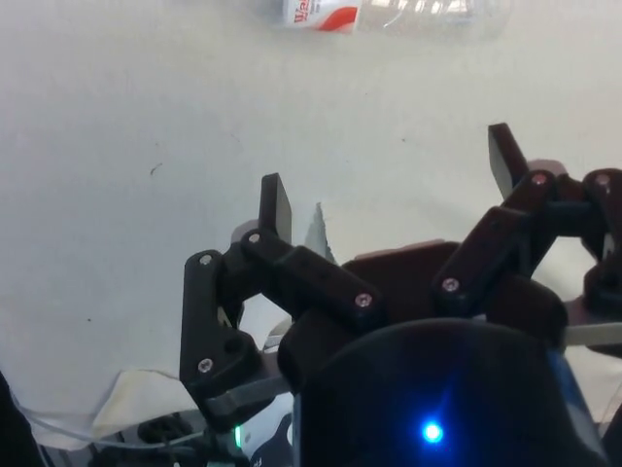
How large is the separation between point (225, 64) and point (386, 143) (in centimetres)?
16.0

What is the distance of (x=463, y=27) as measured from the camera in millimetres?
479

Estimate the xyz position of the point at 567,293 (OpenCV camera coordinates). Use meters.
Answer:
(0.294, 0.057, 0.690)

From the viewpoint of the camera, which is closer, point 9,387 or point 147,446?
point 9,387

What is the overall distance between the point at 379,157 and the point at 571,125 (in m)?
0.178

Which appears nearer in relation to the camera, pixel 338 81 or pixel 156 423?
pixel 338 81

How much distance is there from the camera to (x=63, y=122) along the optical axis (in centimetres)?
50.2

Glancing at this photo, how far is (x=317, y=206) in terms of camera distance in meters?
0.581

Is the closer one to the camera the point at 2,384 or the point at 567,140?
the point at 567,140

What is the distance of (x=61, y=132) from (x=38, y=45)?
76mm

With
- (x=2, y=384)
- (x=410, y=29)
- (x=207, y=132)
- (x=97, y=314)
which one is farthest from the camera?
(x=2, y=384)

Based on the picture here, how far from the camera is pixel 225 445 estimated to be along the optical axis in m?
0.818

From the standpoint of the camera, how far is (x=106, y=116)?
0.502m

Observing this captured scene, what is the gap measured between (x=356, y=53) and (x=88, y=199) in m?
0.278

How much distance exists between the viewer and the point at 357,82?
50.1 centimetres

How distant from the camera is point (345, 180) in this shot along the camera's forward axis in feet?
1.851

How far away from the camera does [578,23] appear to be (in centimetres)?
48.5

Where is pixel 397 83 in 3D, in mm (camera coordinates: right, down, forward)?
(73, -137, 505)

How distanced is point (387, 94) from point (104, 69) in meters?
0.233

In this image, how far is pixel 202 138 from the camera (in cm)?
52.3

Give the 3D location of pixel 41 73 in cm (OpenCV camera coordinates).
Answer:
(-21.5, -13.5, 47.3)

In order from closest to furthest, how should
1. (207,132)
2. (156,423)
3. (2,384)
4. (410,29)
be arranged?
(410,29) < (207,132) < (2,384) < (156,423)

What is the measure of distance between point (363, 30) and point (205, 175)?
19.1cm
